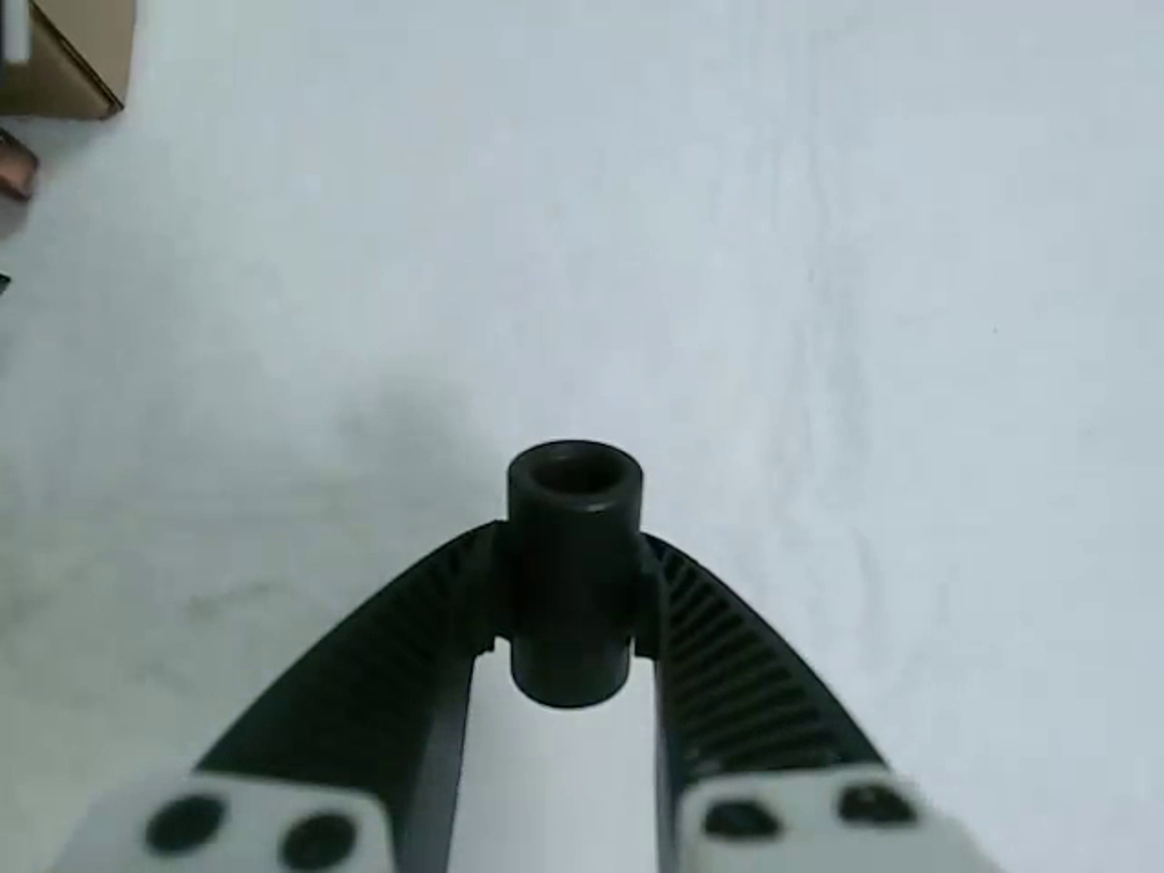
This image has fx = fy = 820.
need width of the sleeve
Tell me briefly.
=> In reality, the sleeve is 2.2 centimeters wide.
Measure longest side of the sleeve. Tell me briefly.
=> Measured end to end, the sleeve is approximately 4.3 centimeters.
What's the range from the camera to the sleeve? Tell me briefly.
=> Along the camera's viewing axis, the sleeve is 11.4 centimeters out.
